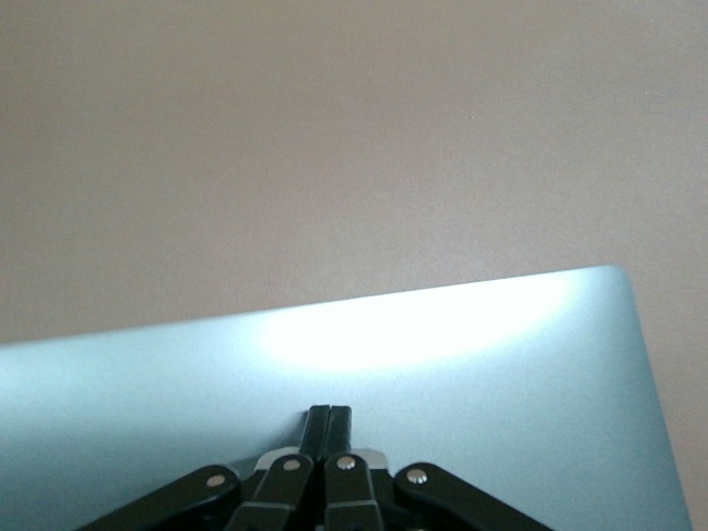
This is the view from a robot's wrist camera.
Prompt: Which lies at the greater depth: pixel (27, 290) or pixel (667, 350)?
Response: pixel (667, 350)

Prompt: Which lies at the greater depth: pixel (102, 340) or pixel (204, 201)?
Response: pixel (204, 201)

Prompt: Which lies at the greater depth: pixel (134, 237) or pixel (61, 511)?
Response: pixel (134, 237)

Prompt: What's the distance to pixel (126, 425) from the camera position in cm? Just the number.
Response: 16.9

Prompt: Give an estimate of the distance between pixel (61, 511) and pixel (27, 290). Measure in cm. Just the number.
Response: 9.1

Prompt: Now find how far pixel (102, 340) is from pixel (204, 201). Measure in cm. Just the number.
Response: 7.7

